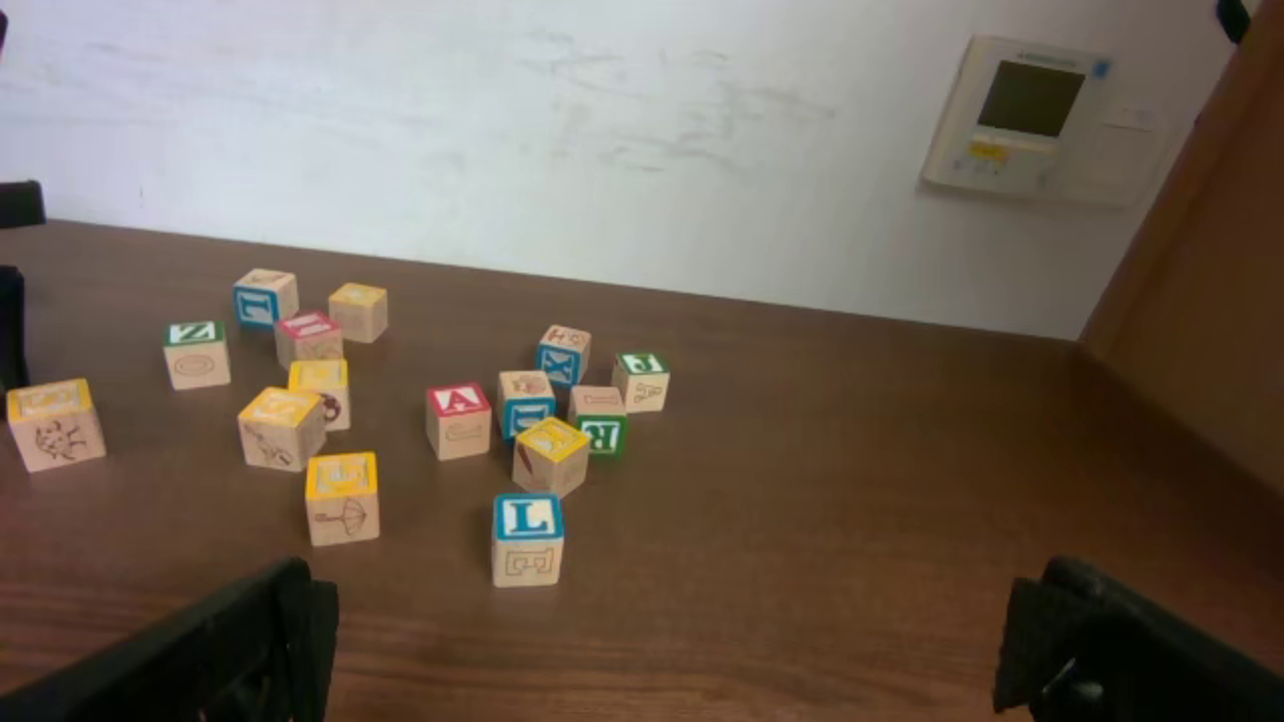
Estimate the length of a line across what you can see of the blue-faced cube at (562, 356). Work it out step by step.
True size ≈ 3.3 cm
Opposite edges: (539, 352), (586, 361)
Apparent size = √((586 - 539)² + (361 - 352)²) = 48 px
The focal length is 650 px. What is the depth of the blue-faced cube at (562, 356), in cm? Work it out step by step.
Distance from the camera = focal length × true size / apparent size = 650 × 3.3 / 48 = 44.7 cm
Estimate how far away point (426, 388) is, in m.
0.434
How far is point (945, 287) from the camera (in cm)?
67.9
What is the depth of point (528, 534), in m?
0.292
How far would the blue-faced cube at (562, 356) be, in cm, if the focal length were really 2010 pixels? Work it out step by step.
Distance from the camera = focal length × true size / apparent size = 2010 × 3.3 / 48 = 138.2 cm
